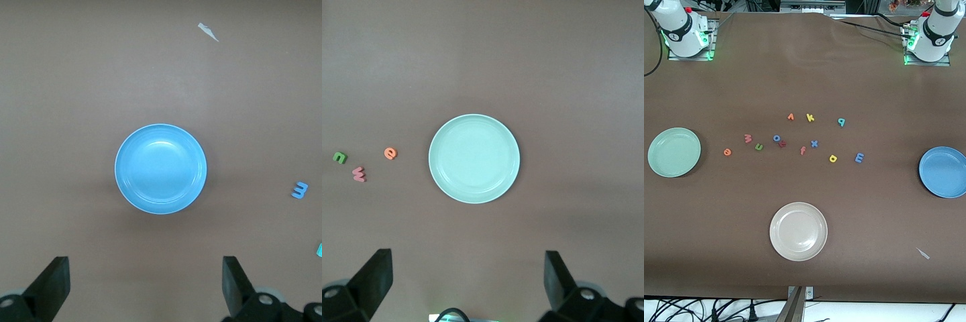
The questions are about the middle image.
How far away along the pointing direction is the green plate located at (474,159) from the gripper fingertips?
About 16.8 in along the axis.
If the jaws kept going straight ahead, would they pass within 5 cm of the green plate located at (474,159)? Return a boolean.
True
